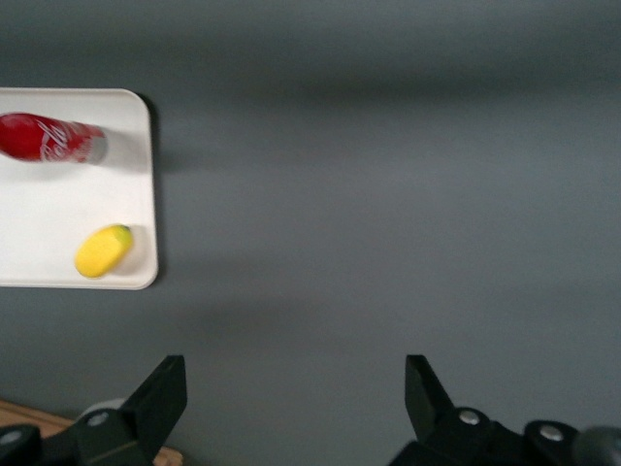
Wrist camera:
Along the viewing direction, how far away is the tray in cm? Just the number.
50.8
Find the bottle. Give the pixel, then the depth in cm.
(48, 139), 39.4 cm
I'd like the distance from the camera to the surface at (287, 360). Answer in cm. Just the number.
54.1
